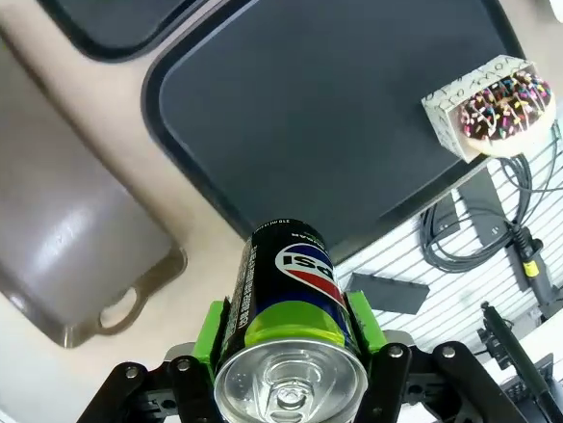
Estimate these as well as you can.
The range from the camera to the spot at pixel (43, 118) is 28.6 cm.
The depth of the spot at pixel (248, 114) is 30.0 cm.
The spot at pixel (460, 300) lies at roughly 61.1 cm from the camera.
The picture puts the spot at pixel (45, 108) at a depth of 28.2 cm.
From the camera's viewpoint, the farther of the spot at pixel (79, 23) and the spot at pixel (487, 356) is the spot at pixel (487, 356).
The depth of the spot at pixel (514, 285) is 61.1 cm.
